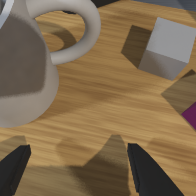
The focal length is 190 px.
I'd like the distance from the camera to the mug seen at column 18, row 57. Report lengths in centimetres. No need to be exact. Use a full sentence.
The mug seen at column 18, row 57 appears at a camera distance of 9 centimetres.
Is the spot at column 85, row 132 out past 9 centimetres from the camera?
yes
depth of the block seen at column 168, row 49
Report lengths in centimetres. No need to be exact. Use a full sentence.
Measured from the camera, the block seen at column 168, row 49 is 13 centimetres away.
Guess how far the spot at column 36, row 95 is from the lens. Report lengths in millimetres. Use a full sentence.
The camera is separated from the spot at column 36, row 95 by 124 millimetres.
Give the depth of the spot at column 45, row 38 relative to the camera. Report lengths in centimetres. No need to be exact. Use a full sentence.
From the lens, the spot at column 45, row 38 is about 17 centimetres away.
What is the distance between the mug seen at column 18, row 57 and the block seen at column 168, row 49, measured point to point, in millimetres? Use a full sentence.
From the mug seen at column 18, row 57 to the block seen at column 168, row 49 it is 98 millimetres.
